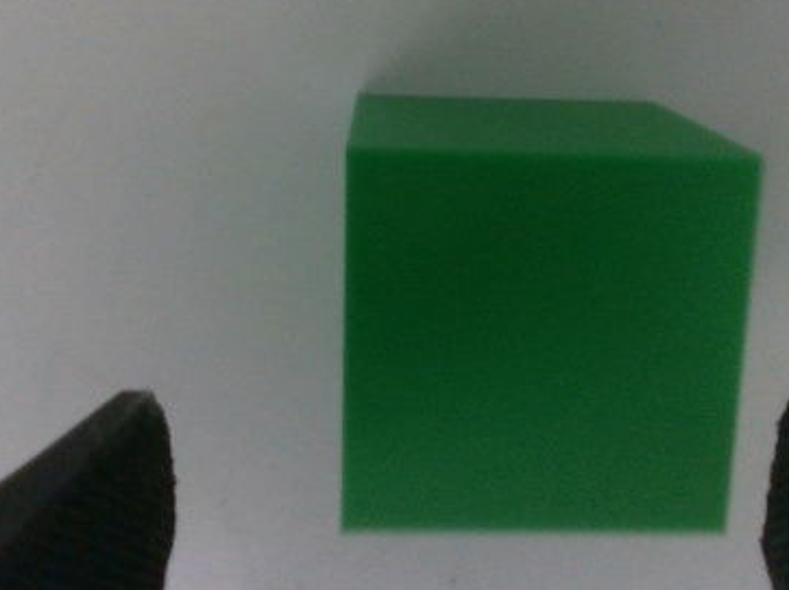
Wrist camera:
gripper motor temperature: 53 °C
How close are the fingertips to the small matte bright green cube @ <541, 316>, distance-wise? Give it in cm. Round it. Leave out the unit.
2
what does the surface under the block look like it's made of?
Hard to say for sure, but it looks like a smooth, plain board or tabletop.
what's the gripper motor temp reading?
The gripper motor is reading 53 °C.
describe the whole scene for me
A green cube sits on a plain pale grey surface, right of center in the view. Dark gripper fingertips poke in at the lower left and right edges. The image is a bit blurry and dim, and nothing else is on the surface.
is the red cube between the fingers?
It's between them, but it's green.
